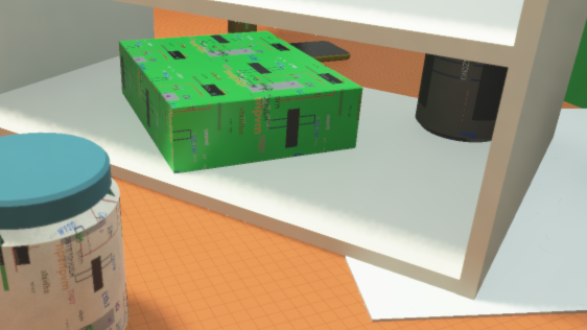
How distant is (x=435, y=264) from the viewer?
0.401 meters

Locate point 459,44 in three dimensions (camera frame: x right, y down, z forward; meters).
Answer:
(0.086, -0.063, 0.339)

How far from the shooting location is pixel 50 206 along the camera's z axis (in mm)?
266

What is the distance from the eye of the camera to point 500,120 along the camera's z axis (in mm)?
342

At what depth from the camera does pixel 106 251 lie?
0.296m

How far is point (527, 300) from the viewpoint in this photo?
0.392 m

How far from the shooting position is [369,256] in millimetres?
413

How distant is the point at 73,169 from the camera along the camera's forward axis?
0.949 ft

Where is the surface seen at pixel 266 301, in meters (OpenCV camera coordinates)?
(-0.016, 0.083, 0.375)

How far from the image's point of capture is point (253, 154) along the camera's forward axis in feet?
1.694

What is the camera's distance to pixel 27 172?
28.3 centimetres

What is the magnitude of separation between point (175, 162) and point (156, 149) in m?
0.052

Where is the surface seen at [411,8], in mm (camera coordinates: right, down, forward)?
(73, -97, 401)
